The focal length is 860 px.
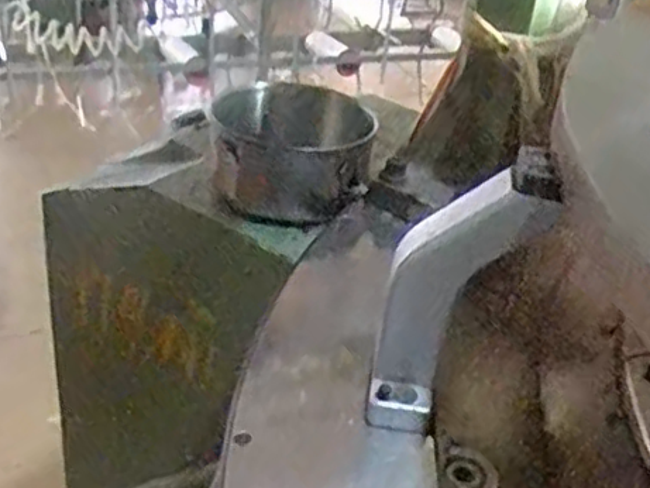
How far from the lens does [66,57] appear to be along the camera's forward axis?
7.175 feet

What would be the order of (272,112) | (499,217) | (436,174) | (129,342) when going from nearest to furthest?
(499,217) → (436,174) → (272,112) → (129,342)

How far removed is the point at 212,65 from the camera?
8.057 ft

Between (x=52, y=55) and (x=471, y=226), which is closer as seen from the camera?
(x=471, y=226)

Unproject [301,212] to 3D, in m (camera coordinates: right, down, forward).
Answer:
(-0.021, -0.028, 0.766)

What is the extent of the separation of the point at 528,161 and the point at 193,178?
0.416 m

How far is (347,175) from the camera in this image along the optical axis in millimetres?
748

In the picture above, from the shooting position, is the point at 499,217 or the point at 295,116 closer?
the point at 499,217

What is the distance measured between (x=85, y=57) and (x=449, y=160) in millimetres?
1679

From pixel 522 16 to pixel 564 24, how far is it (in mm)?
45

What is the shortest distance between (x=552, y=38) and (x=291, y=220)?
0.872 ft

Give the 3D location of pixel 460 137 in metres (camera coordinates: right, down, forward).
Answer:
(0.113, -0.089, 0.715)

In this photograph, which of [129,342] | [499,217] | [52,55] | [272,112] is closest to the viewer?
[499,217]

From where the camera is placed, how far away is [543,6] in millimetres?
636

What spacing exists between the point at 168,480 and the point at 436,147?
0.425 m

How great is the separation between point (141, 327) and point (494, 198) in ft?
1.710

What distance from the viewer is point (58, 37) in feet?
6.757

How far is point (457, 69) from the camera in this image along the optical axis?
2.292 ft

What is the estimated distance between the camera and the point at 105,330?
0.918m

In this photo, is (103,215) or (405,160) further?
(103,215)

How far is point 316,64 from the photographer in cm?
261.5

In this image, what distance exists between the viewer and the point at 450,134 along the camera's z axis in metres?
0.717

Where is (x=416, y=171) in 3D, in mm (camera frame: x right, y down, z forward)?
(78, -62, 730)
